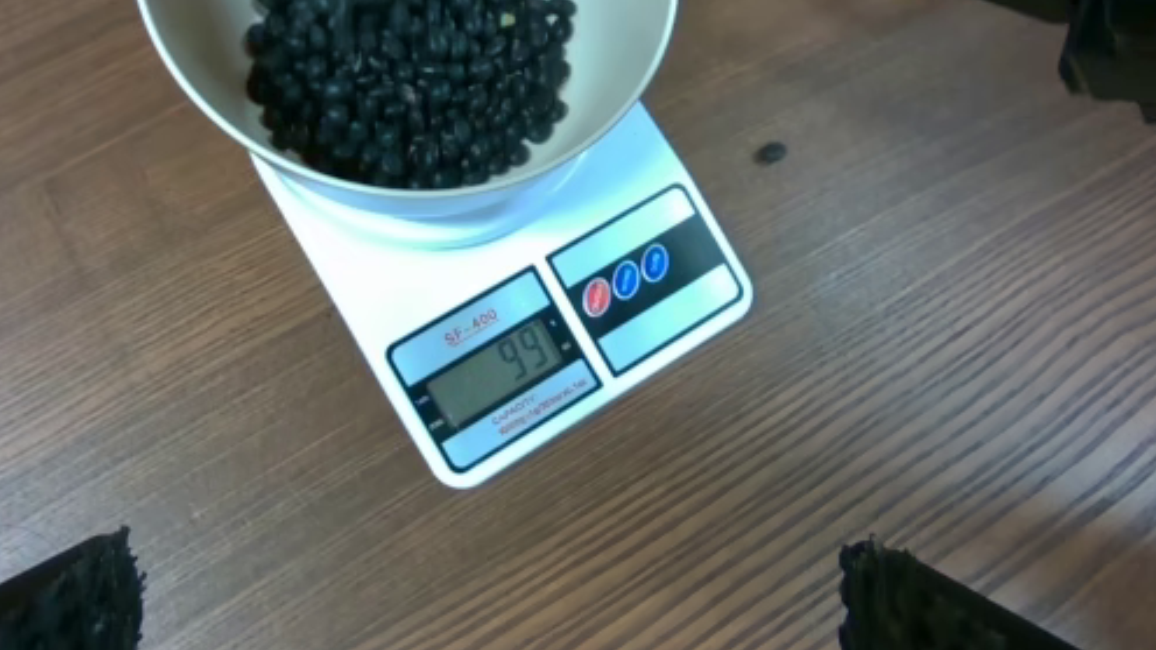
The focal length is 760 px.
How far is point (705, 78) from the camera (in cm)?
35.3
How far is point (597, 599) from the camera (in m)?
0.30
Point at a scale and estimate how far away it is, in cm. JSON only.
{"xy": [518, 308], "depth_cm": 29.6}
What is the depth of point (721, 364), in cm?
32.5
